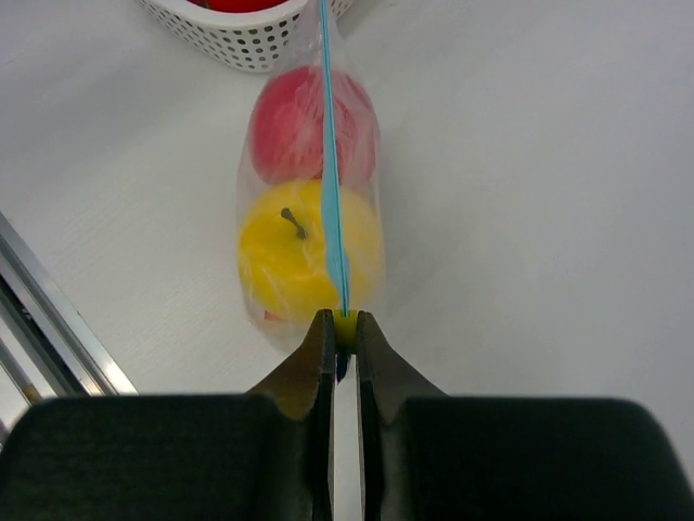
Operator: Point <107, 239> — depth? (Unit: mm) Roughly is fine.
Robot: Around 343mm.
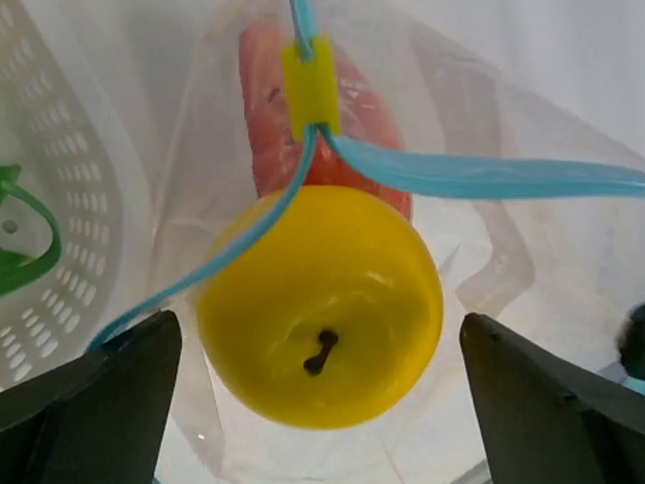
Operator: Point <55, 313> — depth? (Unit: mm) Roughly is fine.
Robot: Around 215mm.
